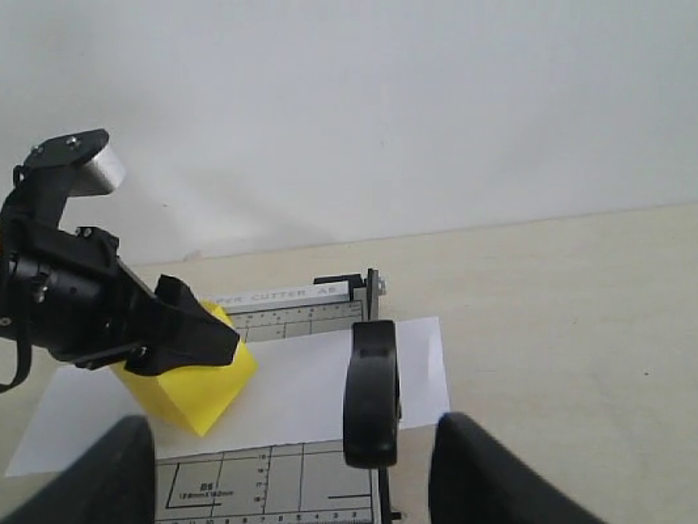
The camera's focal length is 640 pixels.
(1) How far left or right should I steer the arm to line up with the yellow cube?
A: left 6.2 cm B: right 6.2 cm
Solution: A
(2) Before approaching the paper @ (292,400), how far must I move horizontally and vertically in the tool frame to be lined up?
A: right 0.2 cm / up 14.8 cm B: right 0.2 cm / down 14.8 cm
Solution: B
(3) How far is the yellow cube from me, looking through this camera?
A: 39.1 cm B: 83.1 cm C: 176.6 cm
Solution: A
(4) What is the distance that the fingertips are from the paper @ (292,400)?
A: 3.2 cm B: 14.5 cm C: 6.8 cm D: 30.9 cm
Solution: D
